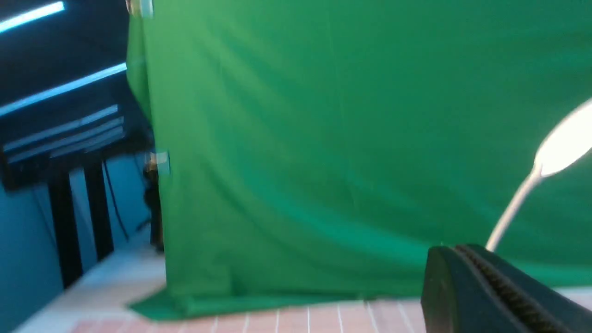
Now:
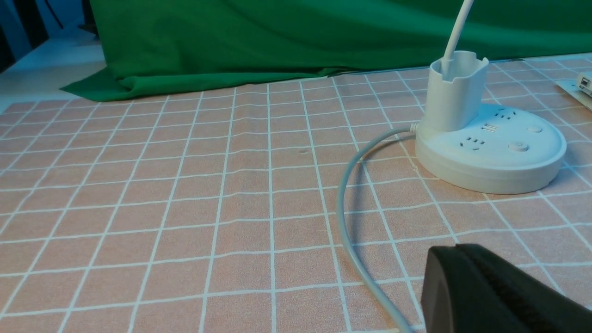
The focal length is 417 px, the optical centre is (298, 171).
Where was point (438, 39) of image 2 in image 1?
hidden
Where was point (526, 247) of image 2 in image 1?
out of view
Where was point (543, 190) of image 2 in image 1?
out of view
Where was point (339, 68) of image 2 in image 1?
[373, 292]
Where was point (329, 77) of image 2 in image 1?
[365, 303]
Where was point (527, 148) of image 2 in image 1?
out of view
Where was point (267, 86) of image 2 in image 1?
[307, 311]
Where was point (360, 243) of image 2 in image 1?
out of view
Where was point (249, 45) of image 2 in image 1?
[292, 271]
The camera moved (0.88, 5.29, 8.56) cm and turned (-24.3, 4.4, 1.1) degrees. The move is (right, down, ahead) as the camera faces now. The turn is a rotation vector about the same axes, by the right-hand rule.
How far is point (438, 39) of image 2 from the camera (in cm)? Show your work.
Match in image 1: hidden, so can't triangulate
Depth: about 60.4 cm
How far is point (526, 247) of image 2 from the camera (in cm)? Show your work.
Match in image 1: out of view, so can't triangulate
Depth: about 31.4 cm
